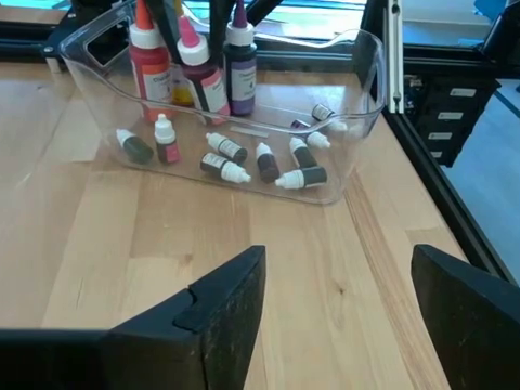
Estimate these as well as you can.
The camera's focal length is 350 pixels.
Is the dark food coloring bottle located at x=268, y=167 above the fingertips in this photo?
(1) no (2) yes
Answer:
(2)
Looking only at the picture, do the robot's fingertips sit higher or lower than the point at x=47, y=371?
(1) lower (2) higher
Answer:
(2)
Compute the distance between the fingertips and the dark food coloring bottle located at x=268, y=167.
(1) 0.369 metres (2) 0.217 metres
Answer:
(2)
